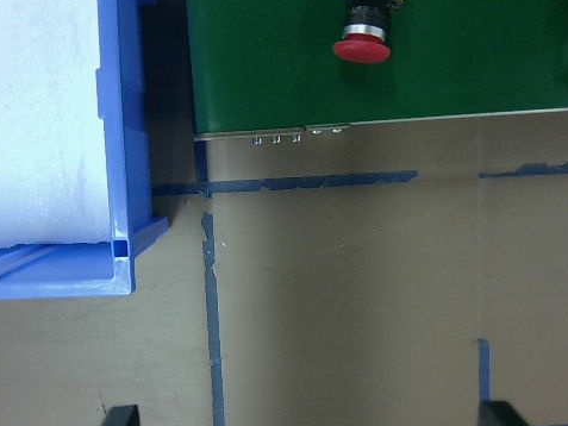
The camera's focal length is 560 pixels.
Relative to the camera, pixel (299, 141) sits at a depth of 474 mm.
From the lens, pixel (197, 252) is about 485 mm away.
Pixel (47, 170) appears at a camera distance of 441 mm.
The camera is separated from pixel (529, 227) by 495 mm.
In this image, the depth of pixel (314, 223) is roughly 486 mm.
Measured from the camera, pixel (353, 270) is 494 mm away.
